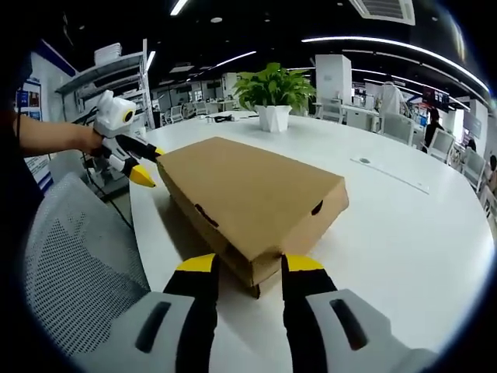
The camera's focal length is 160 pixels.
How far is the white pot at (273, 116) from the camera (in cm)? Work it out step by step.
True span: about 14.2 cm
Edge pixels: (258, 118), (288, 119)
Apparent span = sqrt((288 - 258)^2 + (119 - 118)^2) = 30 px
Depth = focal length * true span / apparent span = 160 * 14.2 / 30 = 75.7 cm
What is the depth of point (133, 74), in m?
1.987
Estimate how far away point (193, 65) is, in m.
4.878
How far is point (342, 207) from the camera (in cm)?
17.1
